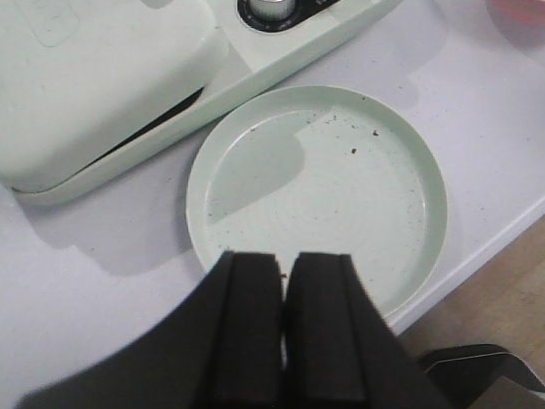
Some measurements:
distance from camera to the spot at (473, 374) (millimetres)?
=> Estimated at 947 millimetres.
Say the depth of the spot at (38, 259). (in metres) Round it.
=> Looks like 0.36 metres.
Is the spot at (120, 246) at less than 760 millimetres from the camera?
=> Yes.
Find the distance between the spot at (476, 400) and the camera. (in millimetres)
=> 881 millimetres, roughly.
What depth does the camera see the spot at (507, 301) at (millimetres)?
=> The depth is 1085 millimetres.
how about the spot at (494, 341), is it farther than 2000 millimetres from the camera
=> No.
